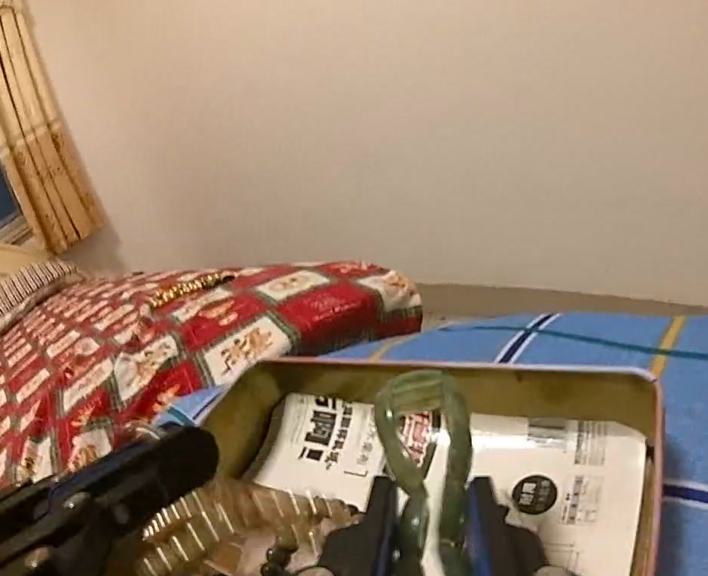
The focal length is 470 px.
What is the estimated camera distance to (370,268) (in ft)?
1.941

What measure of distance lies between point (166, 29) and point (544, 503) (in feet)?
6.892

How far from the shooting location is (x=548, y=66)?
3.185 feet

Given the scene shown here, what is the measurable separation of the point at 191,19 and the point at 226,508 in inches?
74.17

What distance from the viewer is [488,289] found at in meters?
1.407

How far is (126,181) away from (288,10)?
1281 mm

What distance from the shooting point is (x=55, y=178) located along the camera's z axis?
5.832 ft

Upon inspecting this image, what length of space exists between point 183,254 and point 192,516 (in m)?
2.402

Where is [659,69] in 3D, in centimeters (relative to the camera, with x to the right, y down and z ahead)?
(64.8, -53.6, 80.5)

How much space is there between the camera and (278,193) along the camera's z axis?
1.744m

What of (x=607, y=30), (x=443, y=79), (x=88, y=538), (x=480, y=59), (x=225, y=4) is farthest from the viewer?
(x=225, y=4)

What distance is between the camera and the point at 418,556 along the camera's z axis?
3.93 inches

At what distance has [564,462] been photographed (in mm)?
165

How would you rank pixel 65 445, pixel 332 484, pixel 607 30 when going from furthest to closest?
1. pixel 607 30
2. pixel 65 445
3. pixel 332 484

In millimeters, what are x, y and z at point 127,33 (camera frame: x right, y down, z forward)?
(-1099, -1247, 1784)

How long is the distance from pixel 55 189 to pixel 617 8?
2.156 metres

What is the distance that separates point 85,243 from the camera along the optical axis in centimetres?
202.3

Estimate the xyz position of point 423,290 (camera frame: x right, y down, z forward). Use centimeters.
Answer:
(23.2, 0.8, 155.3)

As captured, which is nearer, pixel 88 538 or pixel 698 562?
pixel 88 538

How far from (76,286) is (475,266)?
1450 millimetres

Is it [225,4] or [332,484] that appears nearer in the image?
[332,484]

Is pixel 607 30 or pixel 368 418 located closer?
pixel 368 418

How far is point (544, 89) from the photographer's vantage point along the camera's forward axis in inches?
39.61
